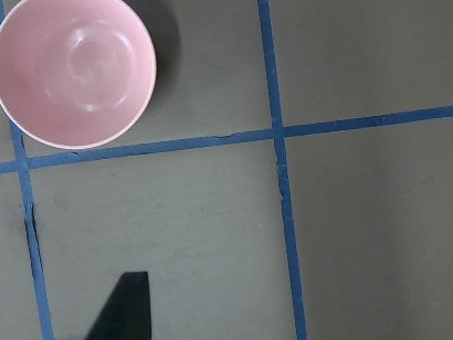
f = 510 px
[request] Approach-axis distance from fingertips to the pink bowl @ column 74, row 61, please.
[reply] Moving straight along its axis, the tool tip reaches the level of the pink bowl after 0.309 meters.
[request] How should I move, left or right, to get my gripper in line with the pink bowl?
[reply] To grasp the pink bowl, the jaws have to slide left.
